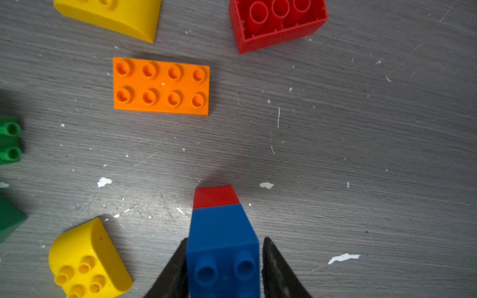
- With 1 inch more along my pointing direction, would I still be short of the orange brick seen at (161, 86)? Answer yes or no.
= yes
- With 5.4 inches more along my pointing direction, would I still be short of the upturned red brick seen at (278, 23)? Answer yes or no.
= no
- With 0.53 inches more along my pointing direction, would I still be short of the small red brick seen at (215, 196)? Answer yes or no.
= yes
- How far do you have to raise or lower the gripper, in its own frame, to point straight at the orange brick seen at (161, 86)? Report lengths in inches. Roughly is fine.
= up 3
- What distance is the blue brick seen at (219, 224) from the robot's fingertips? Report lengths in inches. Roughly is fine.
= 1
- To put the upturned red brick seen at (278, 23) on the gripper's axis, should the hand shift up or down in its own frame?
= up
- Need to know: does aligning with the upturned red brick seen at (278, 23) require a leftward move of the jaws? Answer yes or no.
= no
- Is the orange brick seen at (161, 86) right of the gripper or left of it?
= left
